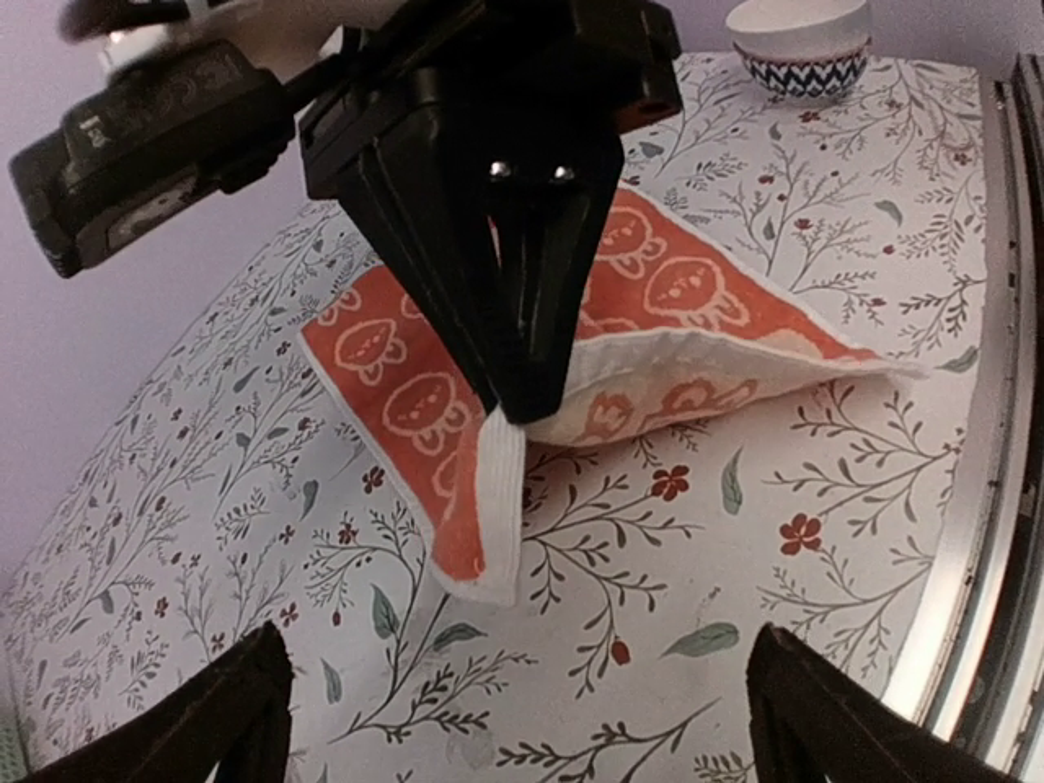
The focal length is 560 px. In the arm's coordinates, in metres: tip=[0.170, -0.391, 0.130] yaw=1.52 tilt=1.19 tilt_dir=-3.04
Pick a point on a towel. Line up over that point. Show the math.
Towel: pixel (685, 312)
Going straight down, the gripper lands at: (635, 723)
Error right in the image ≈ 0.053 m
Error up in the image ≈ 0.196 m
Image right, in the arm's axes = (cos(yaw), sin(yaw)) = (cos(1.52), sin(1.52)) = (0.051, 0.999)
Image up, in the arm's axes = (-sin(yaw), cos(yaw)) = (-0.999, 0.051)
Move = error right × image right + error up × image up = 0.053 × (0.051, 0.999) + 0.196 × (-0.999, 0.051) = (-0.193, 0.063) m
New position = tip + move = (0.170, -0.391) + (-0.193, 0.063) = (-0.023, -0.328) m
Distance to move = √((-0.193)² + 0.063²) = 0.203 m
Already lined up (within 0.02 m)? 0.203 ≥ 0.02, so no
